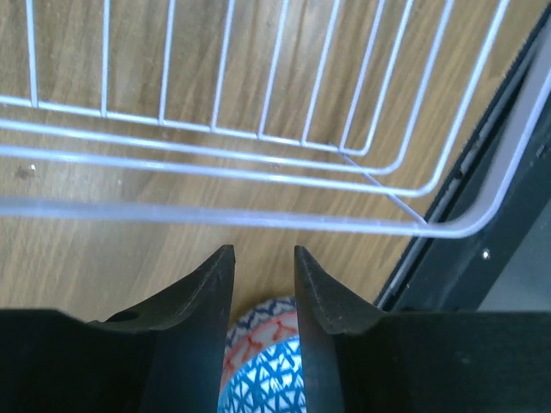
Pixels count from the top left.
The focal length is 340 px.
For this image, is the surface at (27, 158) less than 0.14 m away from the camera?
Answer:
Nope
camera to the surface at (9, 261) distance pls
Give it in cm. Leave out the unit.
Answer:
20.9
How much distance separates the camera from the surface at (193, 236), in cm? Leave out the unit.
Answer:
24.5
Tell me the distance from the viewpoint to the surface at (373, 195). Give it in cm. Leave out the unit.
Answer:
28.8
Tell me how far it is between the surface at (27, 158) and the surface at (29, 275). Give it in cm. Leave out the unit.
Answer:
7.8
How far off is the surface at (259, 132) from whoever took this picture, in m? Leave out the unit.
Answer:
0.232
